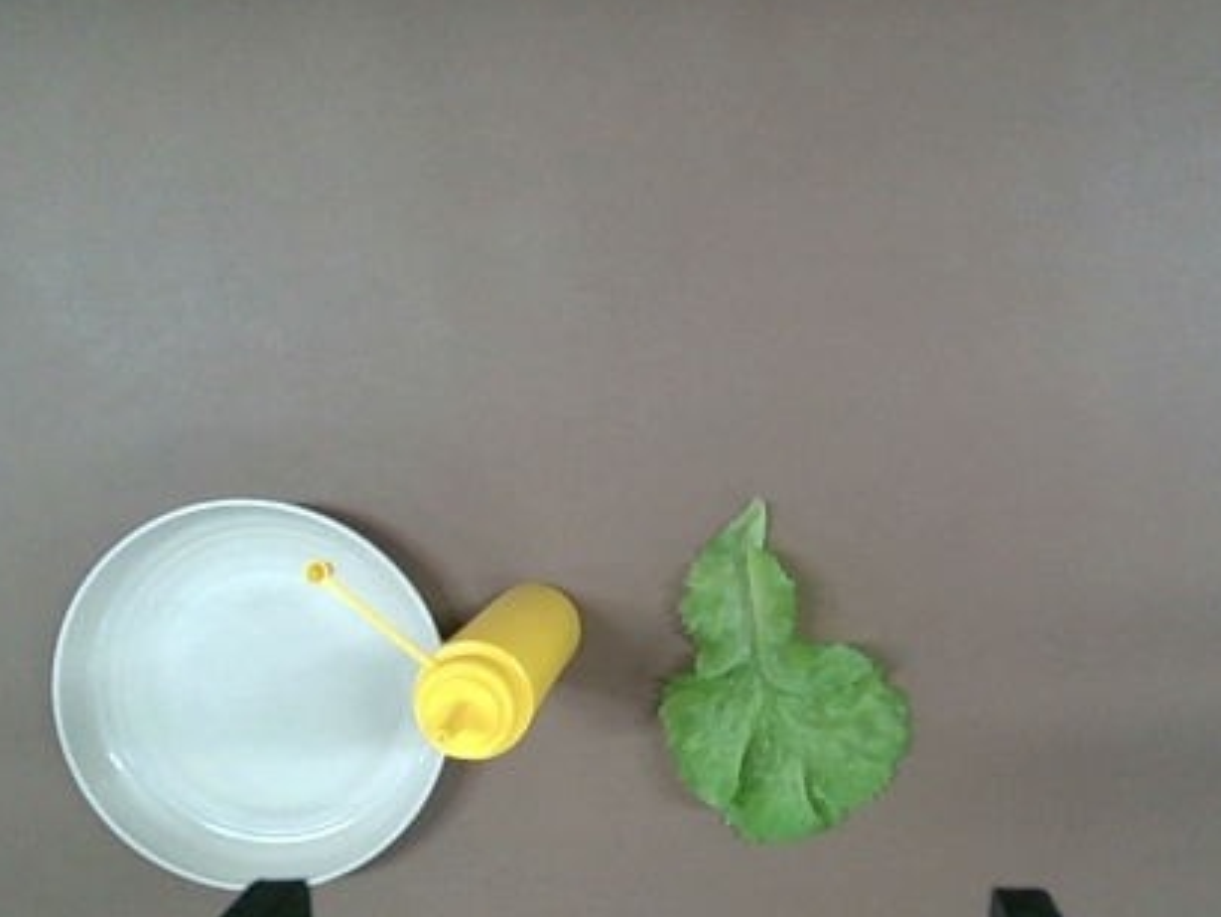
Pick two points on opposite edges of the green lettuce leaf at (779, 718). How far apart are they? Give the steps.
Actual span: about 13.9 cm
Edges: (685, 589), (846, 810)
Span in pixels = sqrt((846 - 685)^2 + (810 - 589)^2) = 273 px
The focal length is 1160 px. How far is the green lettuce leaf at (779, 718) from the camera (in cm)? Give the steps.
Depth = focal length * actual span / span in pixels = 1160 * 13.9 / 273 = 59.1 cm
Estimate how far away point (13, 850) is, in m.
0.600
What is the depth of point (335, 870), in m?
0.574
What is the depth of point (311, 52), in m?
0.560
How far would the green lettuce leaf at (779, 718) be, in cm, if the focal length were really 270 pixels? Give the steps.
Depth = focal length * actual span / span in pixels = 270 * 13.9 / 273 = 13.7 cm
